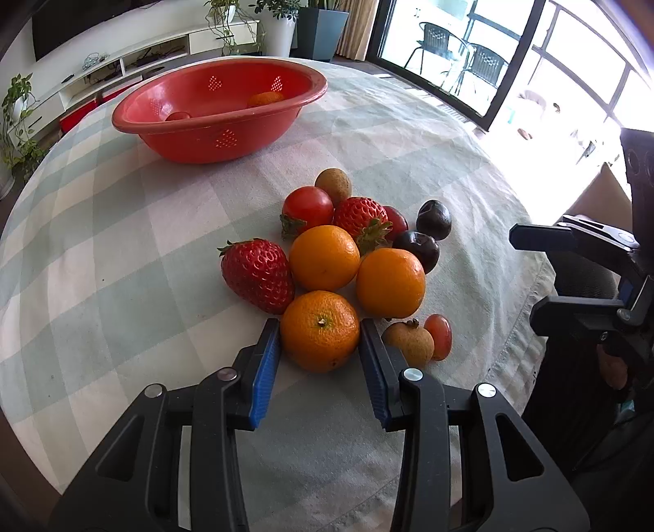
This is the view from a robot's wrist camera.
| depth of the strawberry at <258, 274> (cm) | 12 |
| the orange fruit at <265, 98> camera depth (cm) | 20 |
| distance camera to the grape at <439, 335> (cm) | 12 |
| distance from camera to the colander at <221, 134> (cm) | 14 |
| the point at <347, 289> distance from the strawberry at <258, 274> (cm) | 5 |
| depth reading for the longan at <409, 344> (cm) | 11 |
